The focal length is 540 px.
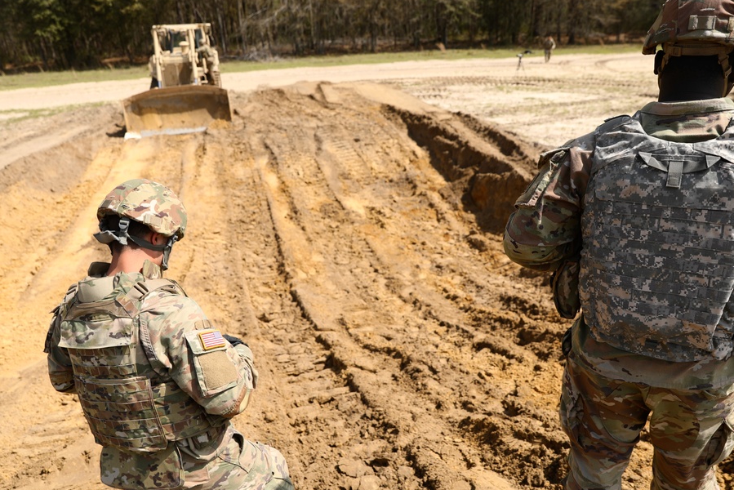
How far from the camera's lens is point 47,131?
11564mm

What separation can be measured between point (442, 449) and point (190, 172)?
7.06 metres

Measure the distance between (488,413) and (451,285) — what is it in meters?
2.13

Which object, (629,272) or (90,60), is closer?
(629,272)

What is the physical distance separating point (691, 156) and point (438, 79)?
15921 millimetres

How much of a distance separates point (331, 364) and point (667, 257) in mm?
3177

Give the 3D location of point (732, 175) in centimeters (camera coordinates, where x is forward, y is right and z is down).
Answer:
(177, 120, -23)

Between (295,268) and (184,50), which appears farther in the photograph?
(184,50)

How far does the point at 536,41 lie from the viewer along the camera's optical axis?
3458 centimetres

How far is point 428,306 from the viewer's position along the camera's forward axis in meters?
5.40

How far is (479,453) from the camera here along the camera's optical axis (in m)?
3.49

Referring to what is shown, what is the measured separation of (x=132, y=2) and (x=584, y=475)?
3540 centimetres

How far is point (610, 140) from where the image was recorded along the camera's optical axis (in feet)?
6.45

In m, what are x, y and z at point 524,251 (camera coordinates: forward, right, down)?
(2.13, 0.62, 0.03)

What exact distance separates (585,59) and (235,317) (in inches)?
910

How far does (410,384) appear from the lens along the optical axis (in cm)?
424

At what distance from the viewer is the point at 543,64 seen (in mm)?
21956

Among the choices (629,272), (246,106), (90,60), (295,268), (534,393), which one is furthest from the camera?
(90,60)

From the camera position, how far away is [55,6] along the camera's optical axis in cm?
2963

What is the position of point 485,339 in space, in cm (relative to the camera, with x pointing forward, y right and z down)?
(473, 104, 83)

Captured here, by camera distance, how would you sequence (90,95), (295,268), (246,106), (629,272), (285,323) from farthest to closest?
(90,95), (246,106), (295,268), (285,323), (629,272)

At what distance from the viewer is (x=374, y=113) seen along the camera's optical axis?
12.0 meters

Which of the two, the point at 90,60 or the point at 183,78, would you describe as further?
the point at 90,60
